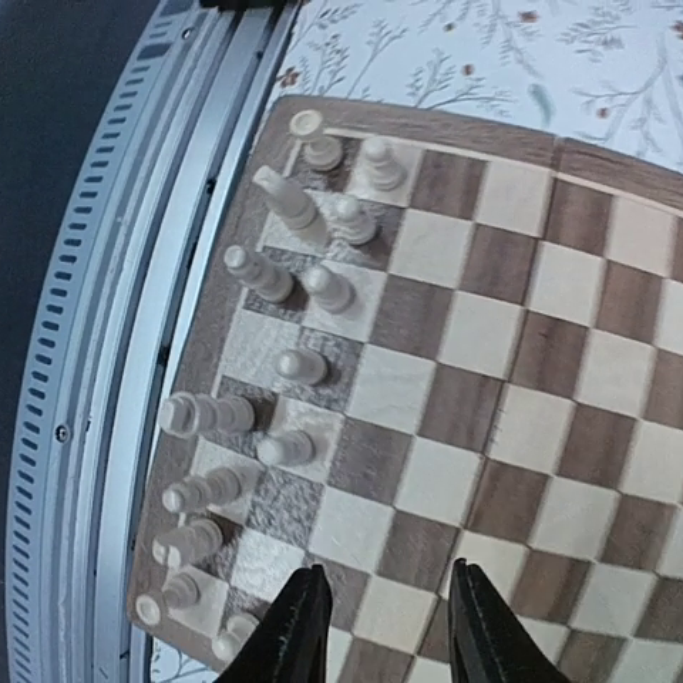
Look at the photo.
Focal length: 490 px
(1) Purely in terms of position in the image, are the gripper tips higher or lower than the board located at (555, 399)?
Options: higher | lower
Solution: lower
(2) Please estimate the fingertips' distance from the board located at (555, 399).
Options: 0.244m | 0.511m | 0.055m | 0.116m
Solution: 0.116m
